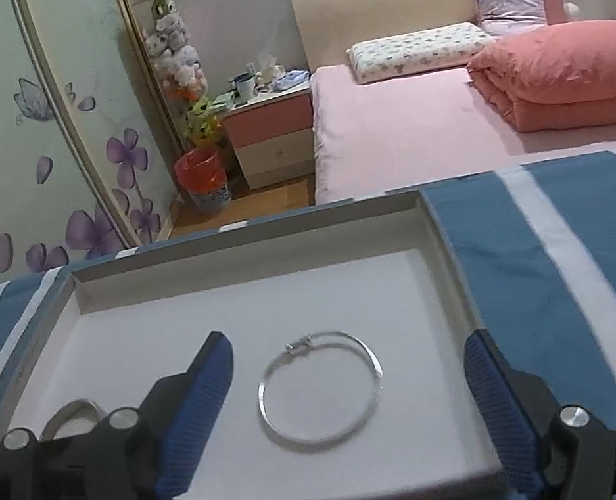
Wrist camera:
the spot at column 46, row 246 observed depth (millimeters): 1198
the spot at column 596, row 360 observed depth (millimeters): 171
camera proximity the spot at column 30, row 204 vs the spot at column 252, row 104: spot at column 30, row 204
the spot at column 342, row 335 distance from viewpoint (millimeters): 241
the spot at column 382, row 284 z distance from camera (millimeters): 267
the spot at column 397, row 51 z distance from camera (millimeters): 1616
